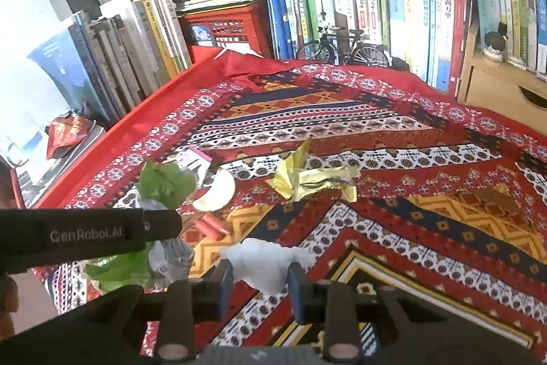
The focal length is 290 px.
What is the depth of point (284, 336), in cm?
24.3
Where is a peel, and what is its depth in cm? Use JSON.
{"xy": [218, 192], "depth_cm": 35.8}
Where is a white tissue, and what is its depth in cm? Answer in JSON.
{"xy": [262, 261], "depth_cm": 13.9}
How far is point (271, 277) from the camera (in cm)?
13.9
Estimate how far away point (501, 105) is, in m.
0.310
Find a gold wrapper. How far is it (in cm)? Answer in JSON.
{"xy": [317, 179], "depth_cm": 31.4}
